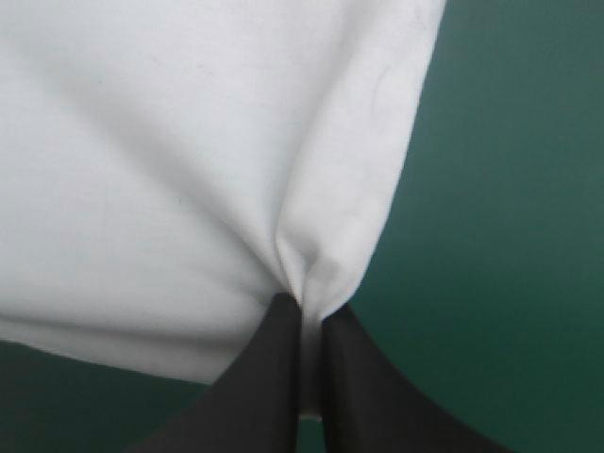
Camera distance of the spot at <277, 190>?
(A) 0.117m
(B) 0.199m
A
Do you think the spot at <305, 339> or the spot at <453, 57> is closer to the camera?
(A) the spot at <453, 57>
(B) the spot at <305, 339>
B
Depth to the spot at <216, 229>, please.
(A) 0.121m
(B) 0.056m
A
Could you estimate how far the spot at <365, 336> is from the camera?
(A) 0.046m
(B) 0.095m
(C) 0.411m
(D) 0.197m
B
